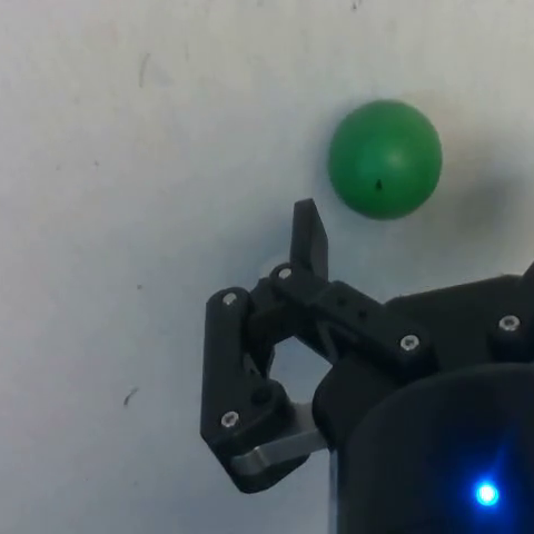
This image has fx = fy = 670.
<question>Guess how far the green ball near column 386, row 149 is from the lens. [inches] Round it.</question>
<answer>About 9 in.</answer>
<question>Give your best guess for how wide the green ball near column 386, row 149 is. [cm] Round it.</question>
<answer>The green ball near column 386, row 149: about 4 cm.</answer>
